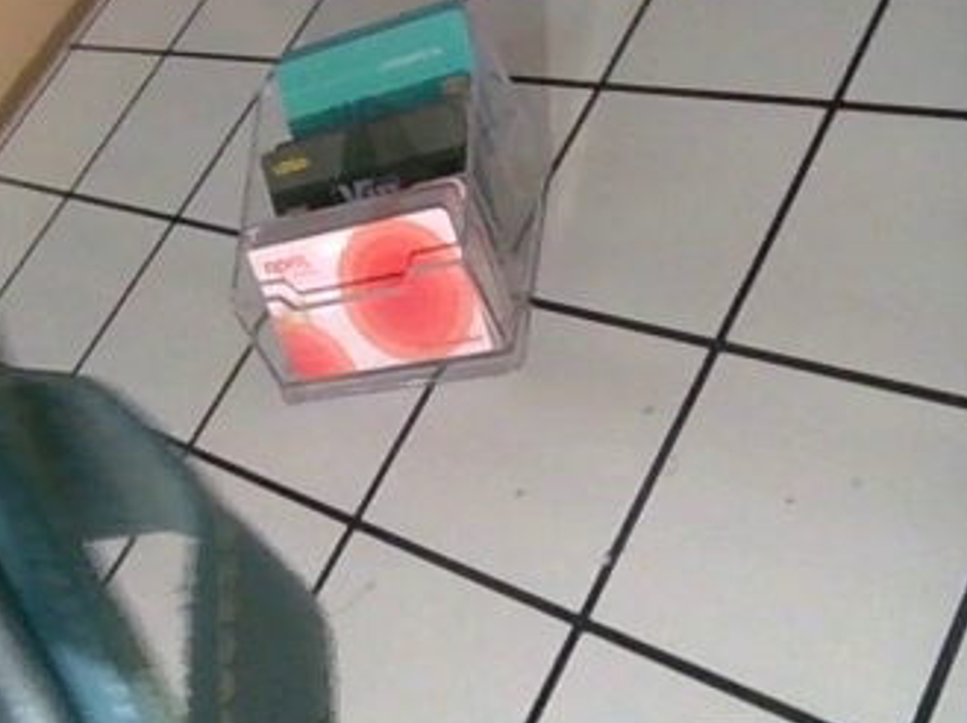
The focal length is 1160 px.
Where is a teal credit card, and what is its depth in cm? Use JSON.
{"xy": [410, 63], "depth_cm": 42.9}
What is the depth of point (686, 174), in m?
0.42
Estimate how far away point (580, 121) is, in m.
0.46
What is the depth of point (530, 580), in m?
0.37
